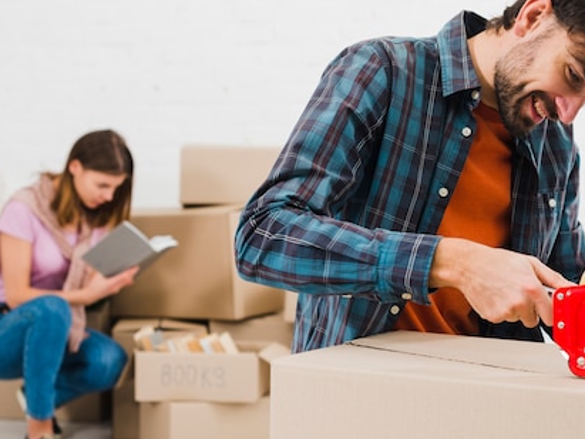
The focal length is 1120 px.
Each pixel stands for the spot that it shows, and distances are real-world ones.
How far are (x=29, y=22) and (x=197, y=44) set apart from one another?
61 centimetres

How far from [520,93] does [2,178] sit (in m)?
2.96

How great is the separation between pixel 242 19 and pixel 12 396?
4.70 ft

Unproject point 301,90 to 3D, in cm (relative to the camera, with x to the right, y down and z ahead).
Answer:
(3, -43, 374)

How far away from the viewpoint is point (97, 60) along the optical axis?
388 centimetres

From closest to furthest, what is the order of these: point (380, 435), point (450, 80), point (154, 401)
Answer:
point (380, 435) < point (450, 80) < point (154, 401)

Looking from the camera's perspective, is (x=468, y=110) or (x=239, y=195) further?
(x=239, y=195)

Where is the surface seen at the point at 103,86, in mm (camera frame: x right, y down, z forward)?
(-645, -454, 3880)

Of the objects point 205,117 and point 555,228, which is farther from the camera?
point 205,117

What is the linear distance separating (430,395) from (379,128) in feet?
1.41

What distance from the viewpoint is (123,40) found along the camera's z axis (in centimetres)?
387

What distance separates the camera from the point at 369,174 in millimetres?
1338

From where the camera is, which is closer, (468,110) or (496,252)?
(496,252)

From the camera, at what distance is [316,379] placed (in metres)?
1.03

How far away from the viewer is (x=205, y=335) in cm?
333

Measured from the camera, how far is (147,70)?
385 centimetres

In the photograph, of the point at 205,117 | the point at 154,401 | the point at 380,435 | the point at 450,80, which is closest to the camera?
the point at 380,435

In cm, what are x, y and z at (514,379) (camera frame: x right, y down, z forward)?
(19, 14, 97)

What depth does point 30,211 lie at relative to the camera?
3.24m

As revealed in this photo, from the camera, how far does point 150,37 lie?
3.85 metres

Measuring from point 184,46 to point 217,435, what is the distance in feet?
4.54

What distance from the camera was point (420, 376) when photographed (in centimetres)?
99

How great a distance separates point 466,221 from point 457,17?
25 centimetres
